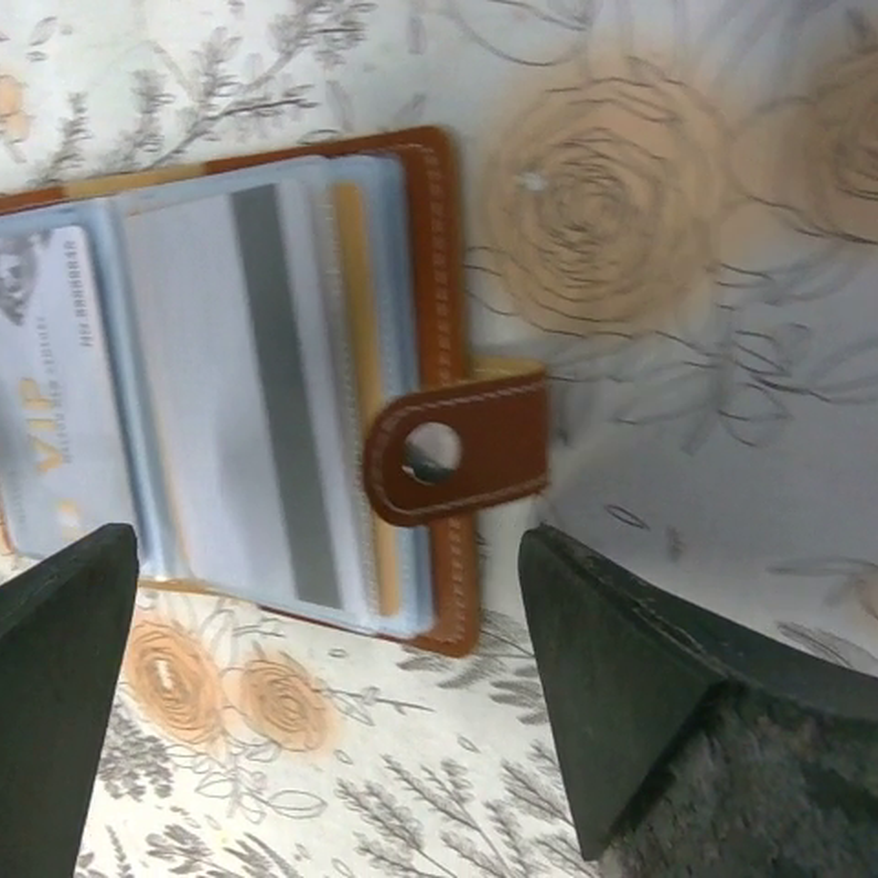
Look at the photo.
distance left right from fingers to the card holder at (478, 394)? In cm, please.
right: 2.4 centimeters

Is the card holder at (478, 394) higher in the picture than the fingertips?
yes

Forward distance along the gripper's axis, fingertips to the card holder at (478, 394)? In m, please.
0.007 meters

